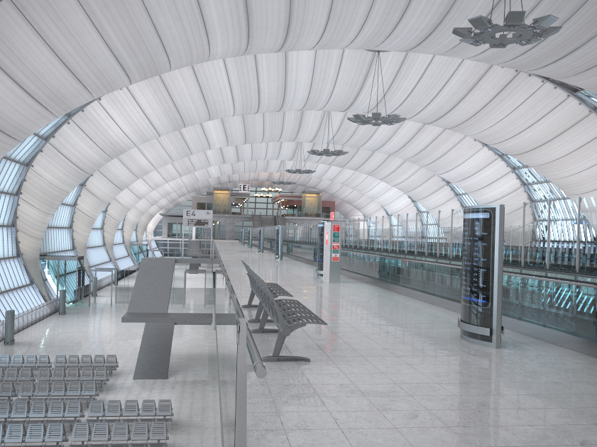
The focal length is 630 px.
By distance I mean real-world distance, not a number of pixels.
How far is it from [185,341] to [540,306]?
97.2 feet

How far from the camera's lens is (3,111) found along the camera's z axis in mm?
28106

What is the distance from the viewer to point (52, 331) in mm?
38778

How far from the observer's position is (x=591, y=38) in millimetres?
31468

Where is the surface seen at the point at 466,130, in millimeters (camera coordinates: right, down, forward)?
(14346, -7892, 53716)

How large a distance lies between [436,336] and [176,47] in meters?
24.6

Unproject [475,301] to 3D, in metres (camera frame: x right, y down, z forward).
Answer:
(2.40, 1.05, 8.50)

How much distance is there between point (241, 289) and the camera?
15.7 meters

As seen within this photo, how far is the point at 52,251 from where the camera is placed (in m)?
56.5

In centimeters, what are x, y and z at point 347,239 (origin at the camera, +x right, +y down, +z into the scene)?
(229, 75, 2943)

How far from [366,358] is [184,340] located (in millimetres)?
30829

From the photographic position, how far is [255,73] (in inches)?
1761

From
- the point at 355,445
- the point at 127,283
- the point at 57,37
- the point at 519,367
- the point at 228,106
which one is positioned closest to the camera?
the point at 355,445

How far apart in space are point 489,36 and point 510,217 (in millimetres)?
13158

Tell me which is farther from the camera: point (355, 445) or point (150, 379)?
point (150, 379)

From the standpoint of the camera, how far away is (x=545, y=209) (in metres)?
12.1

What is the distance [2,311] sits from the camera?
39205mm

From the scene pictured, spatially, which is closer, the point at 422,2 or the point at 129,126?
the point at 422,2

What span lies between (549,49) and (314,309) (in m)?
27.0

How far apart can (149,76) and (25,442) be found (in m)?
20.9

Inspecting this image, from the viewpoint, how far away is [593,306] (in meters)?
7.95

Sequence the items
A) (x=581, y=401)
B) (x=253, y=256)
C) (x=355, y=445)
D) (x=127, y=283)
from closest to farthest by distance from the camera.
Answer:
(x=355, y=445), (x=581, y=401), (x=253, y=256), (x=127, y=283)

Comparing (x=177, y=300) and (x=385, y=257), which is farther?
(x=177, y=300)
